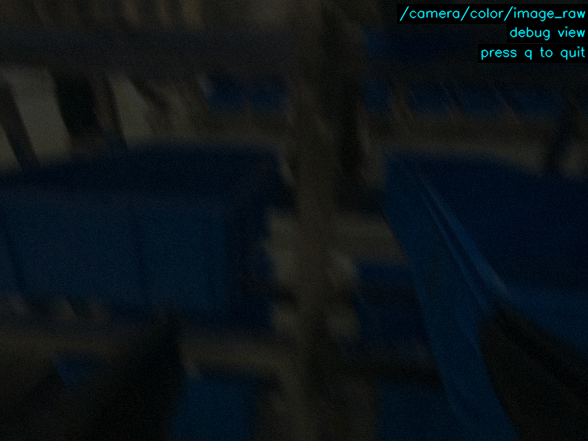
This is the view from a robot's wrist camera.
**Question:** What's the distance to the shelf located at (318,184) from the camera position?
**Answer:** 362 mm

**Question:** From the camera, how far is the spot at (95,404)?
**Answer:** 66 mm

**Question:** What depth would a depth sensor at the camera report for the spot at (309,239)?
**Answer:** 393 mm

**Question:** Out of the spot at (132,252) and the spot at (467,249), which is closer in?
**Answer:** the spot at (467,249)

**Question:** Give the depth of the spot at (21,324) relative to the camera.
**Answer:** 527 mm

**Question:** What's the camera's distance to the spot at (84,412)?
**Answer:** 64 mm

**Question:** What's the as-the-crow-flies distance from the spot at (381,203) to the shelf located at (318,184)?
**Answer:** 703 mm

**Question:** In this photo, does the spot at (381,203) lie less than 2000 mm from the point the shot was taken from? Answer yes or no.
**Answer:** yes

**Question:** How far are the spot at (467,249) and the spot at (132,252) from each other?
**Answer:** 417 mm

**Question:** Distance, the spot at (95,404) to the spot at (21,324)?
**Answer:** 596 mm

